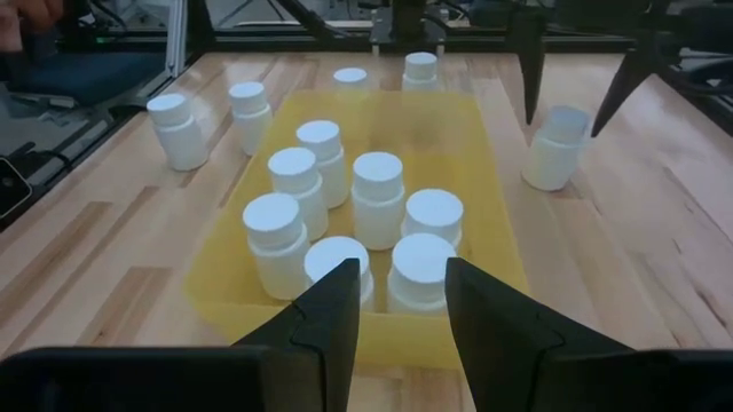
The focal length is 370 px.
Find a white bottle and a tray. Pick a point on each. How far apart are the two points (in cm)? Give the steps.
White bottle: at (176, 127), depth ≈ 36.4 cm
Tray: at (424, 126), depth ≈ 38.8 cm
Gap in the image plane ≈ 24.6 cm
Depth gap = 38.8 - 36.4 = 2.4 cm
Straight-line distance = √(gap in the image plane² + depth gap²) = √(24.6² + 2.4²) = 24.7 cm
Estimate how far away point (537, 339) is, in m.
0.061
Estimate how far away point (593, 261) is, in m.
0.287
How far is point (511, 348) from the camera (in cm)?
6.7
